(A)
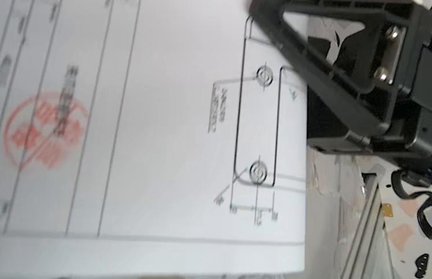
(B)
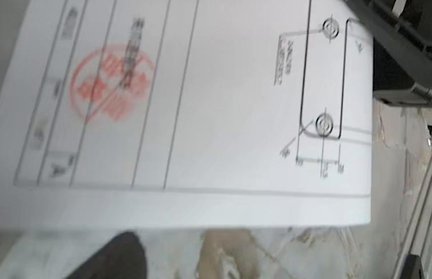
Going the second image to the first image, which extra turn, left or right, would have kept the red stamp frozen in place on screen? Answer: left
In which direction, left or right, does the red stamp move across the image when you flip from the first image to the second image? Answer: right
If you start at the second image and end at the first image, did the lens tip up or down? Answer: up
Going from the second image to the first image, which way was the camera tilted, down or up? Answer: up
